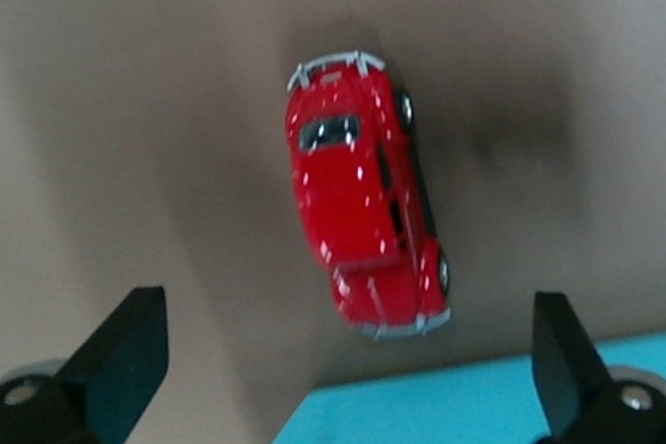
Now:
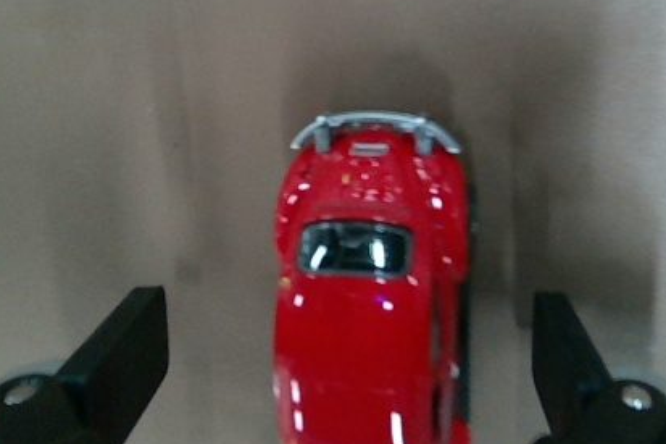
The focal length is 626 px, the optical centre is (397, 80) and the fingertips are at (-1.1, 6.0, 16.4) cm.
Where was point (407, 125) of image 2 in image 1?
[350, 59]
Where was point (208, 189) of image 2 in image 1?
[244, 130]
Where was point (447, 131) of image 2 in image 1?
[375, 56]
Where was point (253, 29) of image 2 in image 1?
[250, 20]
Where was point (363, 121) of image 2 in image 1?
[326, 62]
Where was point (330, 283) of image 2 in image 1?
[321, 154]
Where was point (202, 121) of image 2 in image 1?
[231, 87]
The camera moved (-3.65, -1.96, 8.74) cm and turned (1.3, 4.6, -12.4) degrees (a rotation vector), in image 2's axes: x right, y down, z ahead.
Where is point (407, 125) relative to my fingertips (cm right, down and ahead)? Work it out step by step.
Match in image 1: (350, 59)
Lens distortion: small
Without the rotation = (350, 59) rotated by (-1.3, -4.6, 12.4) degrees = (304, 58)
Parallax in x = 304 - 407 = -103 px
Pixels from centre = 304 - 397 = -93 px
Depth = (focal length * move right - pixels from centre * move ahead) / parallax = (626 * (-3.65) - (-93) * 8.74) / (-103) = (-2284.9 - (-812.82)) / (-103) = -1472.08 / (-103) = 14.3 cm
Right of the camera = (x - centre x) * depth / focal length = (407 - 397) * 14.3 / 626 = 0.2 cm
Down from the camera = (y - centre y) * depth / focal length = (125 - 80) * 14.3 / 626 = 1.0 cm
Offset = (right, down, depth) - fingertips = (0.2, 1.0, 14.3) - (-1.1, 6.0, 16.4) = (1.3, -5.0, -2.1) cm
Between the fingers? no
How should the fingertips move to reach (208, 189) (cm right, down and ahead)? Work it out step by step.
Match in image 1: (244, 130)
Lens distortion: small
Without the rotation = (244, 130) rotated by (-1.3, -4.6, 12.4) degrees = (181, 105)
Parallax in y = 105 - 189 = -84 px
Pixels from centre = 105 - 80 = 25 px
Depth = (focal length * move down - pixels from centre * move ahead) / parallax = (626 * (-1.96) - 25 * 8.74) / (-84) = (-1226.96 - 218.5) / (-84) = -1445.46 / (-84) = 17.2 cm
Right of the camera = (x - centre x) * depth / focal length = (208 - 397) * 17.2 / 626 = -5.2 cm
Down from the camera = (y - centre y) * depth / focal length = (189 - 80) * 17.2 / 626 = 3.0 cm
Offset = (right, down, depth) - fingertips = (-5.2, 3.0, 17.2) - (-1.1, 6.0, 16.4) = (-4.1, -3.0, 0.8) cm
Between the fingers? no
